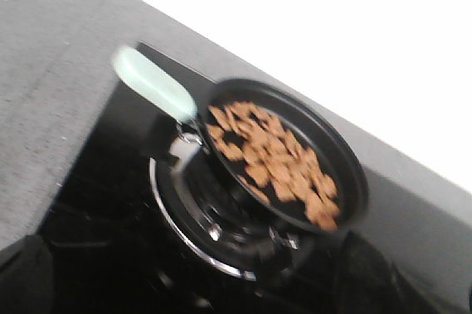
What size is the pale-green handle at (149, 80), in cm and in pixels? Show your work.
True span ≈ 6.8 cm
Edges: (114, 54), (196, 115)
Apparent span = √((196 − 114)² + (115 − 54)²) = 102 px
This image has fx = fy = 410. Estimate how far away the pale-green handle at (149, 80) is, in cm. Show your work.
Distance from the camera = focal length × true span ÷ apparent span = 410 × 6.8 ÷ 102 = 27.3 cm
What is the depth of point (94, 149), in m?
0.36
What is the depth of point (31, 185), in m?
0.31
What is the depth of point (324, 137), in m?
0.40
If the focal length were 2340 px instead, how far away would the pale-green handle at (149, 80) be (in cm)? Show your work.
Distance from the camera = focal length × true span ÷ apparent span = 2340 × 6.8 ÷ 102 = 156.0 cm
